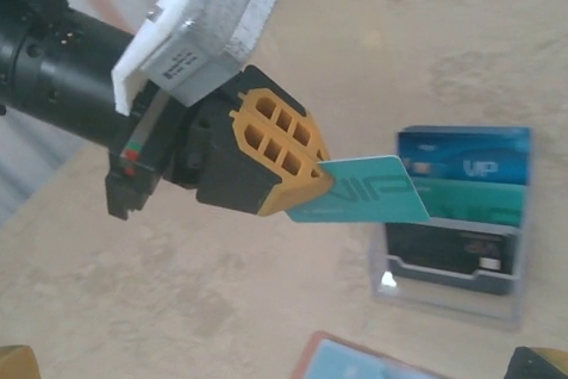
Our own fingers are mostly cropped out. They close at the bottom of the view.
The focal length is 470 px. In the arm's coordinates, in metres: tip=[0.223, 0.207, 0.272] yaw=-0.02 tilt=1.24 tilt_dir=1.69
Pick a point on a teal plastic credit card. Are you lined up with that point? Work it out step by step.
Teal plastic credit card: pixel (368, 192)
Going straight down, the gripper lands: below the picture
Gap right in the picture ≈ 0.013 m
Gap up in the picture ≈ 0.126 m
Picture right, in the arm's axes = (cos(yaw), sin(yaw)) = (cos(-0.02), sin(-0.02)) = (1.000, -0.020)
Picture up, in the arm's axes = (-sin(yaw), cos(yaw)) = (0.020, 1.000)
Move = gap right × picture right + gap up × picture up = 0.013 × (1.000, -0.020) + 0.126 × (0.020, 1.000) = (0.016, 0.126) m
Target = tip + move = (0.223, 0.207) + (0.016, 0.126) = (0.239, 0.333) m
Length of the move = √(0.016² + 0.126²) = 0.127 m
Lined up (within 0.02 m)? 0.127 ≥ 0.02, so no
